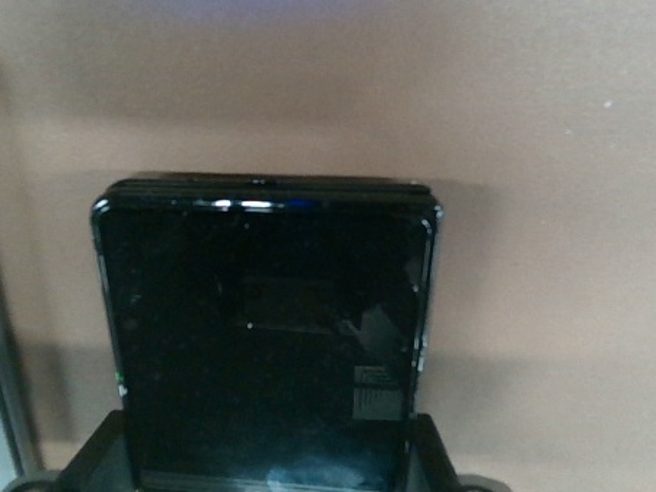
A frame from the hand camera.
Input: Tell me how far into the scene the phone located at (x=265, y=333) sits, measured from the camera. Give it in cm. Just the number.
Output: 12.2
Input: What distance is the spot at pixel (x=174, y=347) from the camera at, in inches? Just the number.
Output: 4.9
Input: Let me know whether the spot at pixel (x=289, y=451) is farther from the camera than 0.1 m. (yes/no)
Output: yes
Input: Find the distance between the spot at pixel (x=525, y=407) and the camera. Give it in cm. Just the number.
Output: 15.0
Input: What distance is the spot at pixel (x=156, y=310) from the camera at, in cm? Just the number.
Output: 12.0
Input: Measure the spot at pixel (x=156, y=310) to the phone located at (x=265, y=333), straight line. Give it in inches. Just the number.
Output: 1.0
